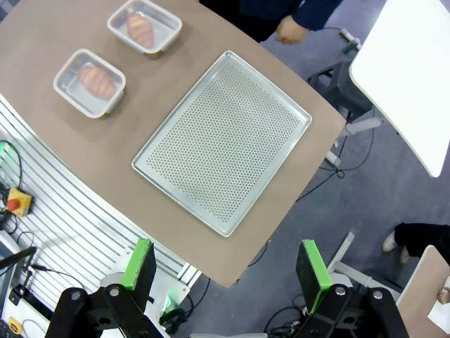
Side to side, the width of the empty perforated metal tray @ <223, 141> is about 12.1 inches.
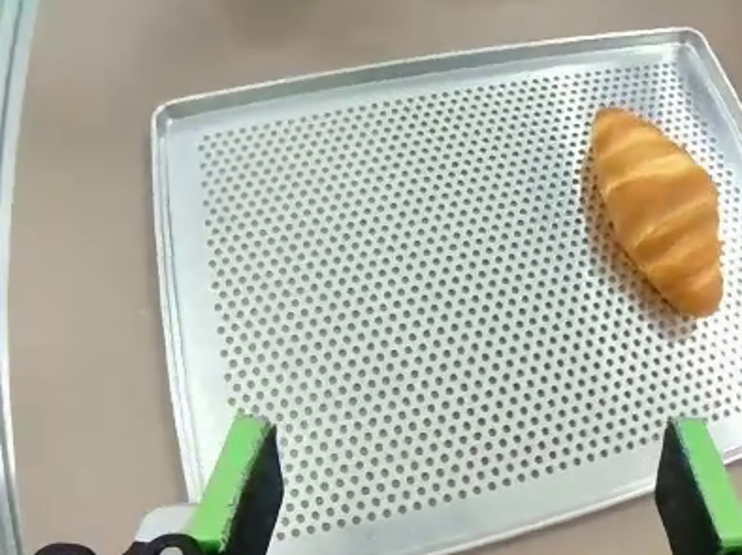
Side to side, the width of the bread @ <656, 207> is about 2.7 inches.
